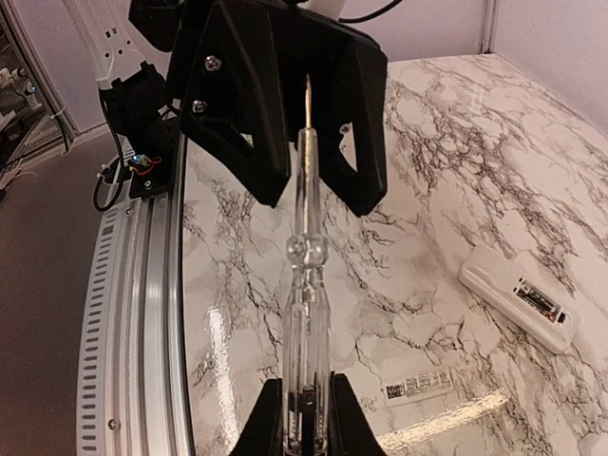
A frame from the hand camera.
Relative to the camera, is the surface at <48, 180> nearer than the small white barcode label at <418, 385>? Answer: No
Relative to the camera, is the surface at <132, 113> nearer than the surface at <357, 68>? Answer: No
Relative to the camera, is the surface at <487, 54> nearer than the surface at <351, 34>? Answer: No
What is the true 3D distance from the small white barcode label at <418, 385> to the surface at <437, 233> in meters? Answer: It comes to 0.160 m.
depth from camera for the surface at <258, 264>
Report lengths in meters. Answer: About 0.330 m.
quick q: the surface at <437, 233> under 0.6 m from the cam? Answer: Yes
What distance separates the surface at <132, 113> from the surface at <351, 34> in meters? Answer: That's roughly 0.352 m.
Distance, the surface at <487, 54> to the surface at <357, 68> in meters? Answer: Estimated: 0.728 m.
